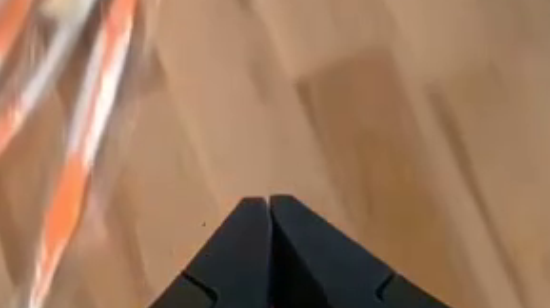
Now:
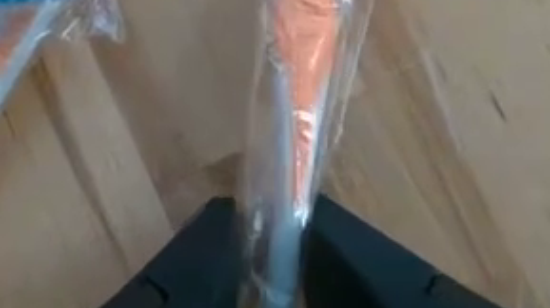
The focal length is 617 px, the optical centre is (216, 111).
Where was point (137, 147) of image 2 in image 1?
[2, 261]
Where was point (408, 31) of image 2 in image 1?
[125, 215]
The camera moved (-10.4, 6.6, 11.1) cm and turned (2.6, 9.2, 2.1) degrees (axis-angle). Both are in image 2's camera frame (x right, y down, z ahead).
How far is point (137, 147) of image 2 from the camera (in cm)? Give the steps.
In image 1: (2, 261)
Lens distortion: small
With the camera's turn undone = (2, 261) rotated by (-2.6, -9.2, -2.1) degrees = (-113, 314)
Parallax in x = -113 − 137 = -250 px
Pixels from centre = -113 − 216 = -329 px
Depth = (focal length × move right − pixels from centre × move ahead) / parallax = (617 × (-10.4) − (-329) × 11.1) / (-250) = (-6416.8 − (-3651.9)) / (-250) = -2764.9 / (-250) = 11.1 cm
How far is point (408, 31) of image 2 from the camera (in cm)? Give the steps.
In image 1: (125, 215)
Lens distortion: small
With the camera's turn undone = (125, 215) rotated by (-2.6, -9.2, -2.1) degrees = (24, 254)
Parallax in x = 24 − 408 = -384 px
Pixels from centre = 24 − 216 = -192 px
Depth = (focal length × move right − pixels from centre × move ahead) / parallax = (617 × (-10.4) − (-192) × 11.1) / (-384) = (-6416.8 − (-2131.2)) / (-384) = -4285.6 / (-384) = 11.2 cm
